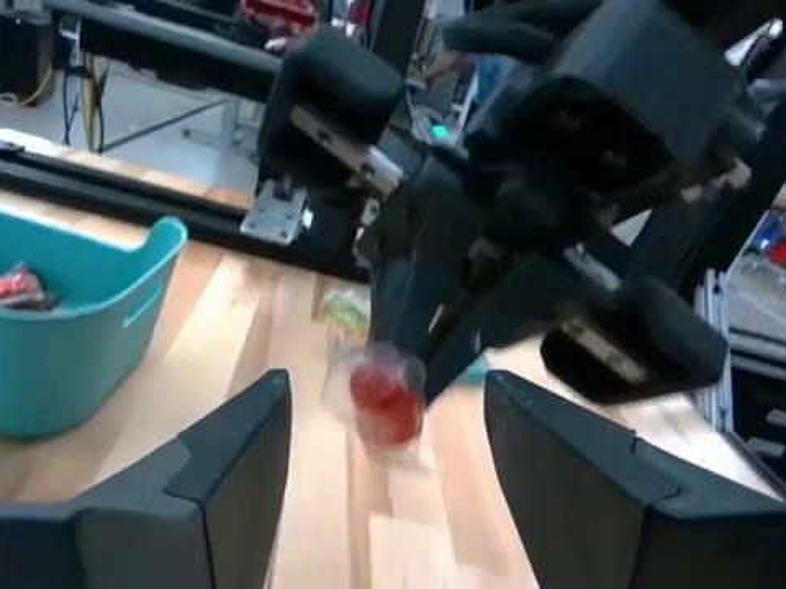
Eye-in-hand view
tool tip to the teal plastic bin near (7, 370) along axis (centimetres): 10
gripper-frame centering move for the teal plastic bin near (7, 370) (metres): left: 0.15, then down: 0.05
